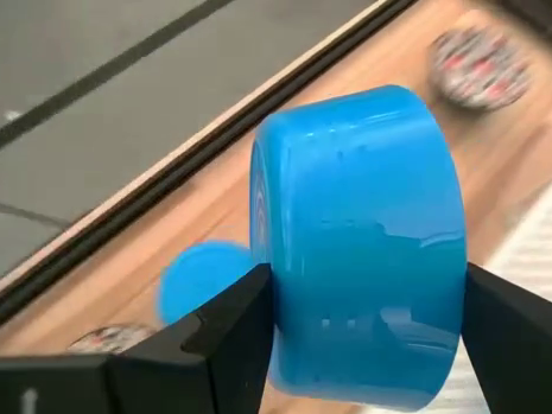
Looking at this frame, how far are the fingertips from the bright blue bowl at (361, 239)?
Estimated at 21 millimeters.

